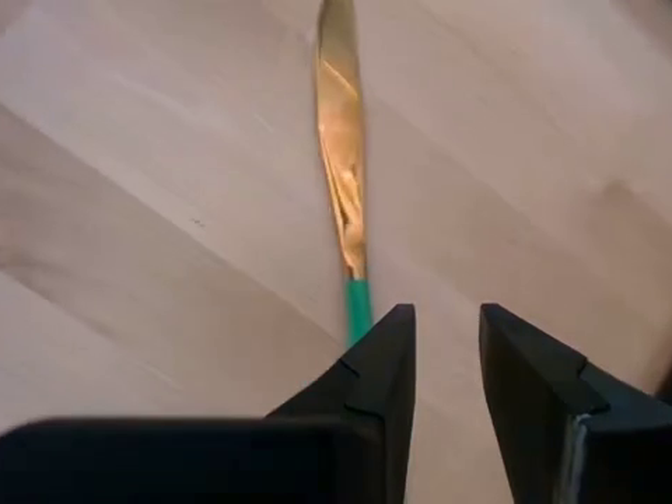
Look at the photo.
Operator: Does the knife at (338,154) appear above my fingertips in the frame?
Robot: Yes.
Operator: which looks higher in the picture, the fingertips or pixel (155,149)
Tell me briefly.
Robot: Pixel (155,149) is higher in the picture.
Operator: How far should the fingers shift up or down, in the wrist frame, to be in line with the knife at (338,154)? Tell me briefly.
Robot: About 25 mm up.
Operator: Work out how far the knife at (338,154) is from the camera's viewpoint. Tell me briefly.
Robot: It's about 197 mm away.
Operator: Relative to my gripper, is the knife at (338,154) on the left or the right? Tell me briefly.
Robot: Left, I think.
